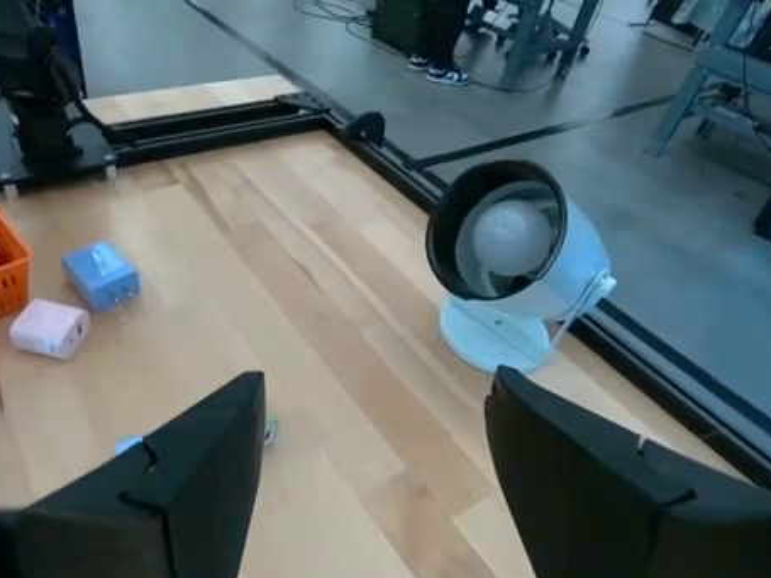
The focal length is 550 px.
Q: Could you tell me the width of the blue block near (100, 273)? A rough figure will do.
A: It measures about 5cm.
